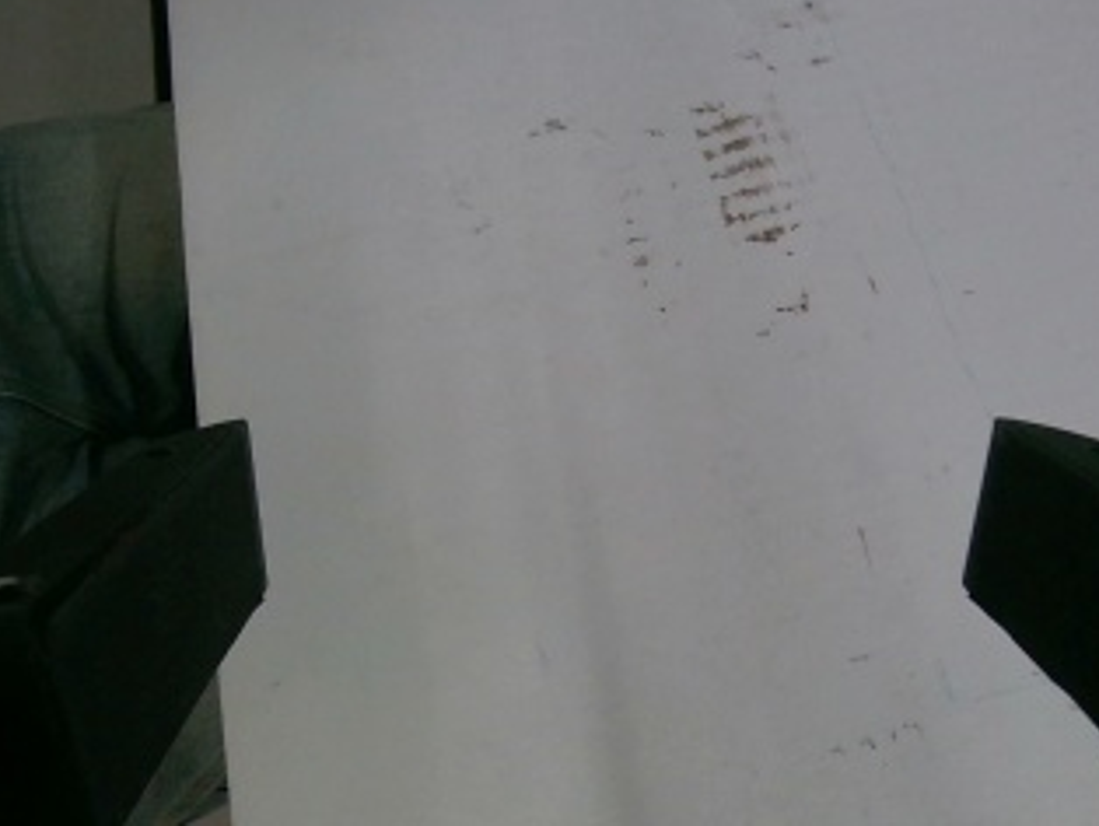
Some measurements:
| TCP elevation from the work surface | 17.3 cm |
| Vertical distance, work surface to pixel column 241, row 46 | 0.0 cm |
